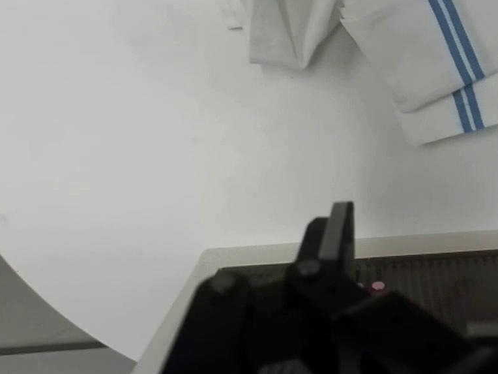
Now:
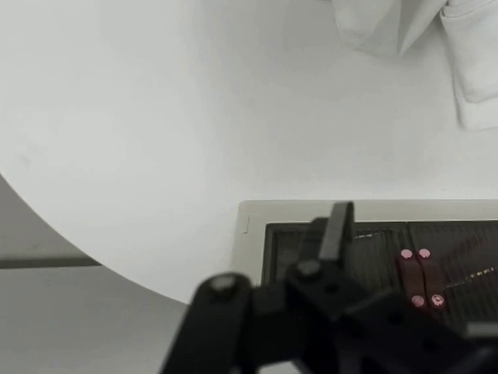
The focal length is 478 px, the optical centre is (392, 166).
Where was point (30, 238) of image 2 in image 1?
[60, 324]
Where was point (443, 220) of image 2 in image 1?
[413, 256]
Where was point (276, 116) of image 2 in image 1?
[220, 154]
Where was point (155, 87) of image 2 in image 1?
[106, 136]
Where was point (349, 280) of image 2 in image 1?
on the gripper
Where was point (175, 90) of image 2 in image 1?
[124, 137]
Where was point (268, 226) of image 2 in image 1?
[222, 271]
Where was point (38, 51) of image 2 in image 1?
[5, 112]
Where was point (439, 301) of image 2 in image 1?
hidden
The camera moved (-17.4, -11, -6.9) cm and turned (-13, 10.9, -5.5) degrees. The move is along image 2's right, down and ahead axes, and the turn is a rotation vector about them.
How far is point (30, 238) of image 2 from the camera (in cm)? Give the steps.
Match in image 1: (60, 324)
Lens distortion: small
Without the rotation = (60, 324) rotated by (13, -10.9, 5.5) degrees = (-88, 186)
Disparity in x = -88 − 30 = -118 px
Pixels from centre = -88 − 392 = -480 px
Depth = (focal length × move right − pixels from centre × move ahead) / disparity = (478 × (-17.4) − (-480) × (-6.9)) / (-118) = (-8317.2 − 3312) / (-118) = -11629.2 / (-118) = 98.6 cm
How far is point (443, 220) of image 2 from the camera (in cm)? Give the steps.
Match in image 1: (413, 256)
Lens distortion: small
Without the rotation = (413, 256) rotated by (13, -10.9, 5.5) degrees = (318, 144)
Disparity in x = 318 − 443 = -125 px
Pixels from centre = 318 − 392 = -74 px
Depth = (focal length × move right − pixels from centre × move ahead) / disparity = (478 × (-17.4) − (-74) × (-6.9)) / (-125) = (-8317.2 − 510.6) / (-125) = -8827.8 / (-125) = 70.6 cm
